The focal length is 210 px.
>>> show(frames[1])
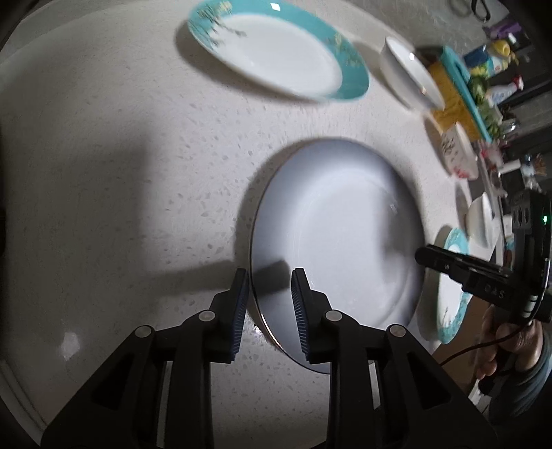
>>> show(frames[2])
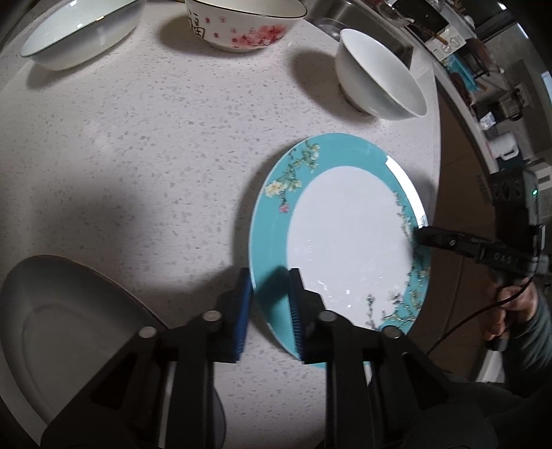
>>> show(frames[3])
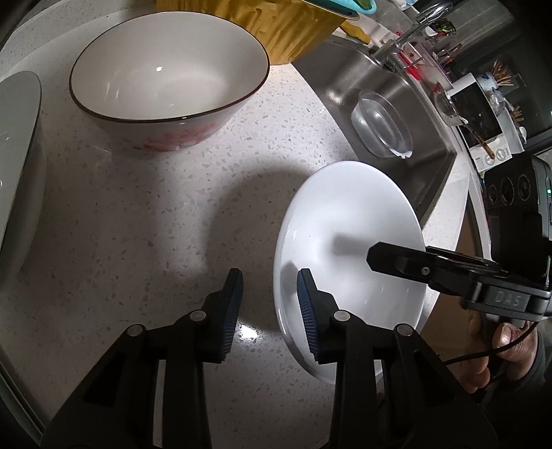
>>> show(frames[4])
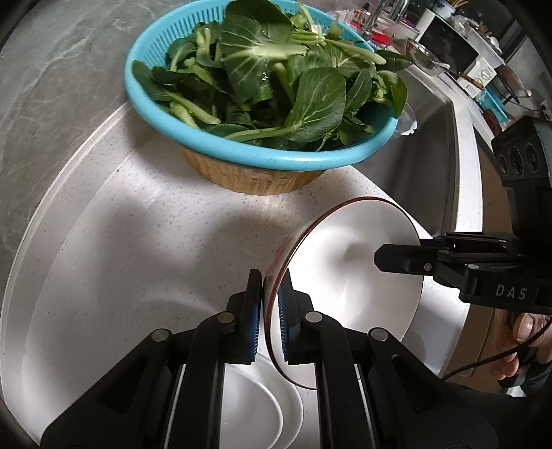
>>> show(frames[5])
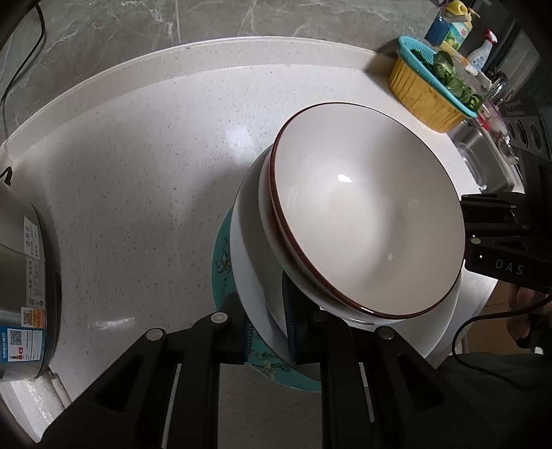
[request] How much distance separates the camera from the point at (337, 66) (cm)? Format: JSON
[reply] {"estimate_cm": 43.1}
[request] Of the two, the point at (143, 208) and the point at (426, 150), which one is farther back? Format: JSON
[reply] {"estimate": "point at (143, 208)"}
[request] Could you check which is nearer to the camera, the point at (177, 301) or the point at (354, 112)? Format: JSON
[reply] {"estimate": "point at (354, 112)"}
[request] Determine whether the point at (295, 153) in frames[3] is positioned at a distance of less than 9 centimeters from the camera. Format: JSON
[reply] {"estimate": false}
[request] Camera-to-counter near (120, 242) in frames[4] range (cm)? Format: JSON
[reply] {"estimate_cm": 21.4}
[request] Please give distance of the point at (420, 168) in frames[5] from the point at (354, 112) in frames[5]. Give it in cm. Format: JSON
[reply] {"estimate_cm": 6.9}
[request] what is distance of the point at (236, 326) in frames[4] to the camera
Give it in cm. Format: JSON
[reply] {"estimate_cm": 7.8}
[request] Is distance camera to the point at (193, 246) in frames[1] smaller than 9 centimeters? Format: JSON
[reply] {"estimate": false}
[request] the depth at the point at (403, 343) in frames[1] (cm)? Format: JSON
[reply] {"estimate_cm": 5.8}
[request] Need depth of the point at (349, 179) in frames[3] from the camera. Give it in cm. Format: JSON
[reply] {"estimate_cm": 13.5}
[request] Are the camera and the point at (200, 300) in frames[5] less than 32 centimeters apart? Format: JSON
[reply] {"estimate": true}
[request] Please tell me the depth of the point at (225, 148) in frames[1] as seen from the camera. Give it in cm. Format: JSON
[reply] {"estimate_cm": 15.2}
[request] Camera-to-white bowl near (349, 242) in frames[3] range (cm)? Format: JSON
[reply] {"estimate_cm": 15.8}
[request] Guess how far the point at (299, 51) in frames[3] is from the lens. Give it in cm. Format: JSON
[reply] {"estimate_cm": 19.3}
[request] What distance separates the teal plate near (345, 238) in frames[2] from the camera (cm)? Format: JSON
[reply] {"estimate_cm": 16.6}
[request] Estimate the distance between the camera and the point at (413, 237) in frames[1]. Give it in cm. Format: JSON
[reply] {"estimate_cm": 21.9}
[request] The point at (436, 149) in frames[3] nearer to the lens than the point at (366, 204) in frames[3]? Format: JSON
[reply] {"estimate": false}
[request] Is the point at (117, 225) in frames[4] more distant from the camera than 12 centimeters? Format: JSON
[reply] {"estimate": true}
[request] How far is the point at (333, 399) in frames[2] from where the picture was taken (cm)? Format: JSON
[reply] {"estimate_cm": 4.0}
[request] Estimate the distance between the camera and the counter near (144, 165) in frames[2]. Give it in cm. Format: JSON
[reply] {"estimate_cm": 14.1}
